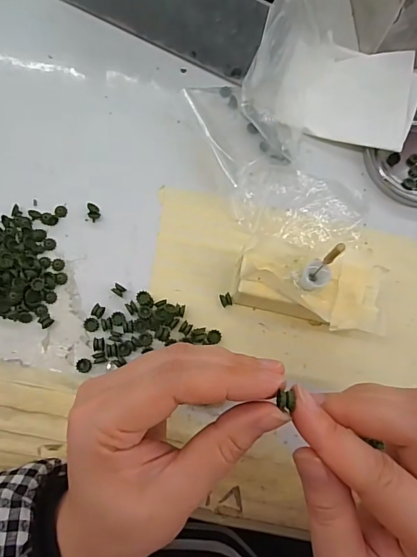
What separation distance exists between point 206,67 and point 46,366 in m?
0.24

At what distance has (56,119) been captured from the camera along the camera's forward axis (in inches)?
11.34

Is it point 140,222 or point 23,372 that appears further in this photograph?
point 140,222

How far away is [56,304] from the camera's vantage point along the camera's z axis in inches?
10.10

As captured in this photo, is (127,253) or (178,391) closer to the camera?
(178,391)

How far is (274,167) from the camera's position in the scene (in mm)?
285

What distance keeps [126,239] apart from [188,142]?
0.08 meters

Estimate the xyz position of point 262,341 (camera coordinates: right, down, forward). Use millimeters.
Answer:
(34, 40, 258)

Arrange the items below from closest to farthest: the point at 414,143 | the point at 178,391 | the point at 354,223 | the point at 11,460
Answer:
the point at 178,391 → the point at 11,460 → the point at 354,223 → the point at 414,143

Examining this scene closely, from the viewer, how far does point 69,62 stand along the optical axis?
30.4cm

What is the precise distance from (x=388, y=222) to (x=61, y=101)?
0.24 m

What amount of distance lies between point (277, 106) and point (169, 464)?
9.60 inches

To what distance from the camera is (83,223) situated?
271 millimetres

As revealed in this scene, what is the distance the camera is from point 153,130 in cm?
29.3

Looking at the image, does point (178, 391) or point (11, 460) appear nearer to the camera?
point (178, 391)

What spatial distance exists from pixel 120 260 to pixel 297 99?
0.550 ft

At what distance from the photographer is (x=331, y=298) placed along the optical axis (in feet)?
0.77

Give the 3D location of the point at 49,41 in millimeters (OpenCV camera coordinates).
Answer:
(-120, -177, 307)

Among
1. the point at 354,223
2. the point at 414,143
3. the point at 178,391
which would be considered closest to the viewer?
the point at 178,391

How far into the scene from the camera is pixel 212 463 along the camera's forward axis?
16.2cm

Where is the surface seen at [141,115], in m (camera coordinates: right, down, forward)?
(-0.049, -0.116, 0.295)

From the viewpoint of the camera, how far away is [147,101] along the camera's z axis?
11.74 inches

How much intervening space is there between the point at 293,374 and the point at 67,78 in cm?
26.2
